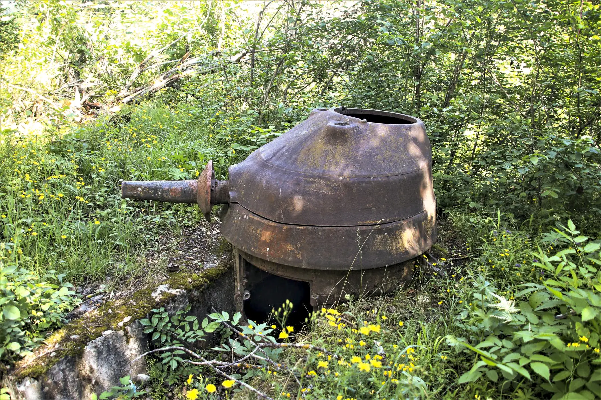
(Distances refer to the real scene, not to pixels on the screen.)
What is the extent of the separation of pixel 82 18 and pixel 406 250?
23.5 feet

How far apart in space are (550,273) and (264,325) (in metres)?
1.94

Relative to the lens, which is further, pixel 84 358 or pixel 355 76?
pixel 355 76

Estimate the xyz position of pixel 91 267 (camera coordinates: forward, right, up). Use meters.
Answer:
(2.78, -1.50, -0.48)

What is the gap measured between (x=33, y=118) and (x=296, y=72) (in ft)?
11.0

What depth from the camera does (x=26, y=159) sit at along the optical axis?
3650 mm

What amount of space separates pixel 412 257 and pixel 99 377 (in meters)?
2.00

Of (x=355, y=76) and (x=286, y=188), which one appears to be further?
(x=355, y=76)

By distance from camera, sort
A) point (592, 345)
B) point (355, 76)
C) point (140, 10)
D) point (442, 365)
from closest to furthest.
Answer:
1. point (592, 345)
2. point (442, 365)
3. point (355, 76)
4. point (140, 10)

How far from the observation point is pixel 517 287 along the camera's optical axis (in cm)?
259

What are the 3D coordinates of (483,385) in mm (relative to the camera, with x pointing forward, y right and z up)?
(1829, 864, -876)

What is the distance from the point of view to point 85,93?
6.18 m

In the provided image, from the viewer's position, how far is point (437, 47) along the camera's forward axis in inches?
158

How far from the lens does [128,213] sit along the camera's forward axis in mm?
3352

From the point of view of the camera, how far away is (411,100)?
484 cm

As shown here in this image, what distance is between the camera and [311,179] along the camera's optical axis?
8.02ft

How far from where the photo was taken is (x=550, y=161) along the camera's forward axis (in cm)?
300

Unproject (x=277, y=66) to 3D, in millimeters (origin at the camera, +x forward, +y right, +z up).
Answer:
(5141, -298, 1774)

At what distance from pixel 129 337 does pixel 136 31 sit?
23.1 ft

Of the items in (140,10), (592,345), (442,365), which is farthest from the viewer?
(140,10)

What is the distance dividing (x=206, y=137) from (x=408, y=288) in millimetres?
2982

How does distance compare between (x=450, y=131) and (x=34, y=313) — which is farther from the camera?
(x=450, y=131)

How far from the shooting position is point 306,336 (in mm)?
2373
